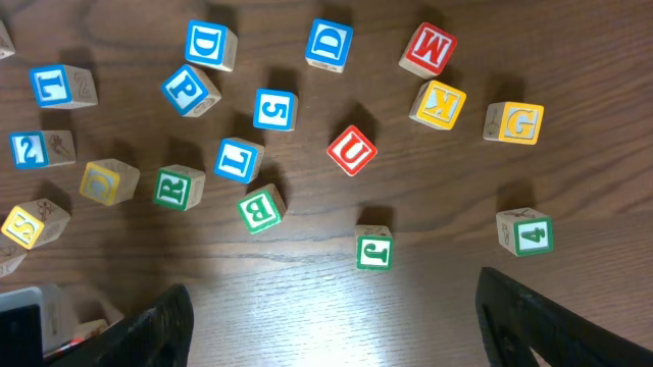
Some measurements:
<question>Estimate how far from the lens the surface at 516,65 is. I need it in cm. Leave out the unit.</question>
<answer>27.6</answer>
<question>Quick one: depth of the surface at 90,186 in cm? Leave out the unit.</question>
<answer>27.6</answer>
<question>Measure the straight-line distance from the surface at 516,65 to the surface at 238,104. I need it in cm. Leave out the unit.</question>
<answer>24.0</answer>
<question>Give me the direct distance from the surface at 298,110 to the surface at 504,218. I need it in cm. Leave out the unit.</question>
<answer>20.0</answer>
<question>I'd like to know the distance between the surface at 517,174 and the surface at 90,186. I need it in cm. Leave out the unit.</question>
<answer>36.8</answer>
<question>i need the depth for the surface at 78,274
I need it in cm. Leave out the unit.</question>
<answer>32.4</answer>
